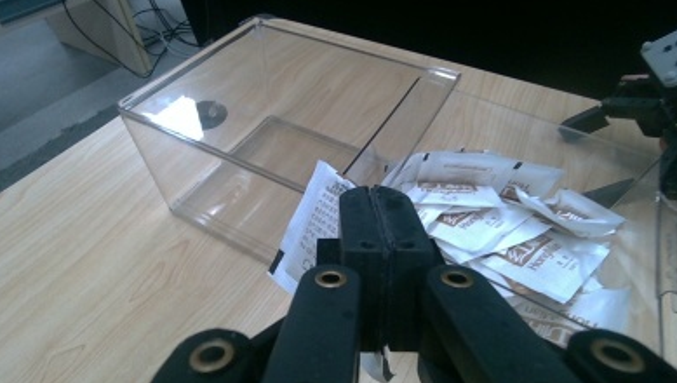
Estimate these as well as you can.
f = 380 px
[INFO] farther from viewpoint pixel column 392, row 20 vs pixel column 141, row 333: pixel column 392, row 20
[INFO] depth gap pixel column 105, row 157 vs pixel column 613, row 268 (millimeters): 144
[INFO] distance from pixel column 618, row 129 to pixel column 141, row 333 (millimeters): 489
